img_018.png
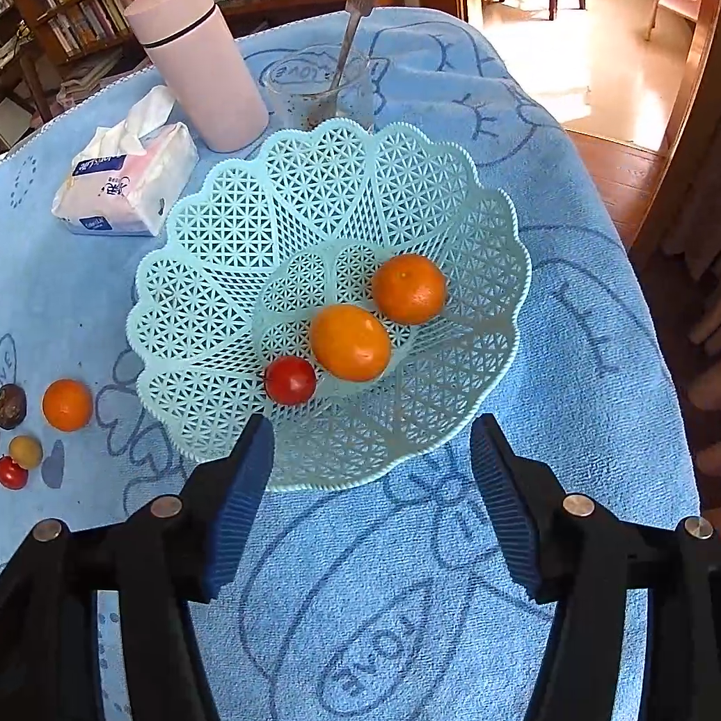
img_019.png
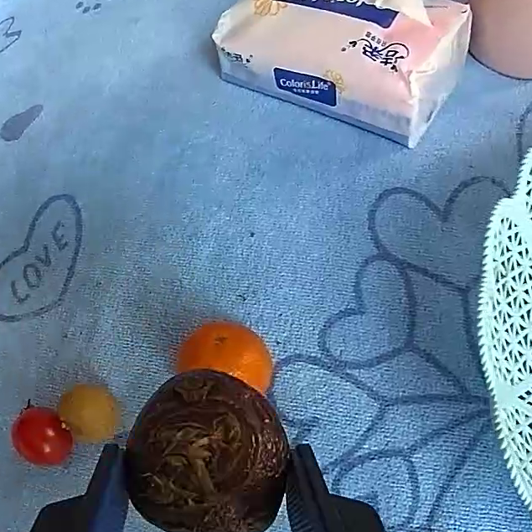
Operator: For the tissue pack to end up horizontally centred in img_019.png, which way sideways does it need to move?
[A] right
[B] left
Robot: B
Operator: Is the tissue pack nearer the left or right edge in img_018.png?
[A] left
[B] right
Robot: A
